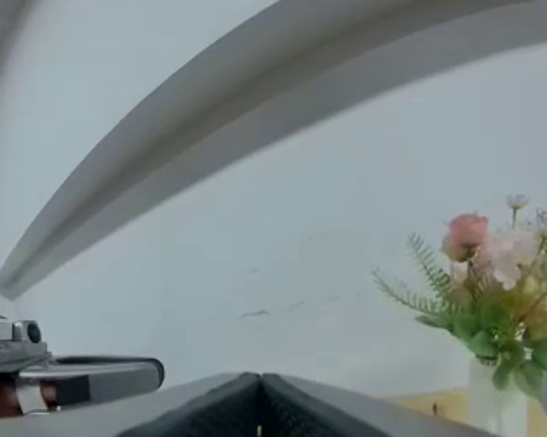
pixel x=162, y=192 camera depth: 70.1 centimetres
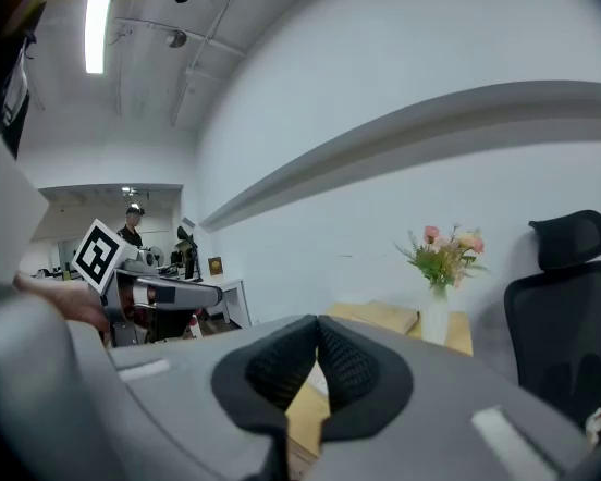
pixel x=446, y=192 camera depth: 45.3 centimetres
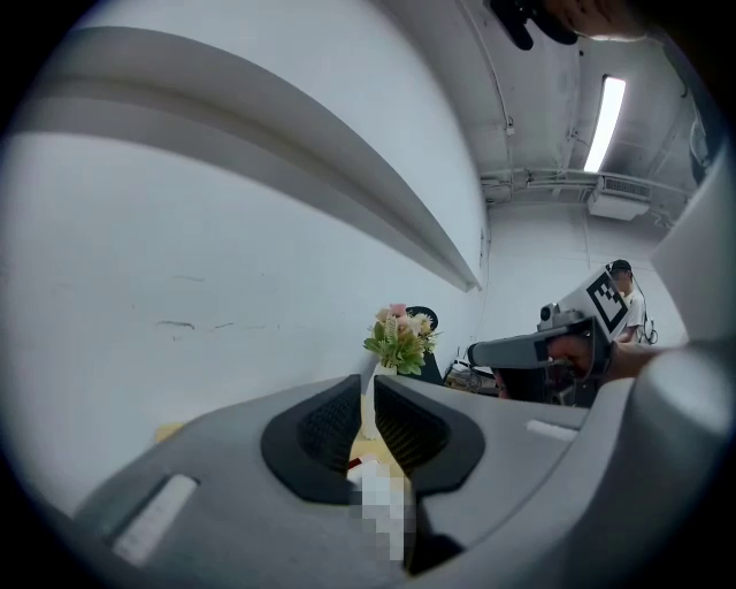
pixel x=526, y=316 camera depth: 225.6 centimetres
